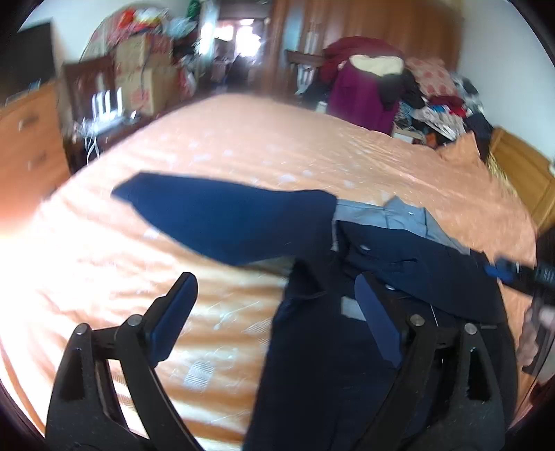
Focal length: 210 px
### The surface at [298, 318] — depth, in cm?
24.2 centimeters.

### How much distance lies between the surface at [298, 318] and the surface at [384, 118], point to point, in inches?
59.2 inches.

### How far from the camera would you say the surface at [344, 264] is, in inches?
12.1 inches.

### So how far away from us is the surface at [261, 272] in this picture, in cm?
29.7 centimeters.

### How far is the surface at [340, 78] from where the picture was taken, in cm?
115.2 centimeters.

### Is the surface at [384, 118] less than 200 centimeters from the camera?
Yes.

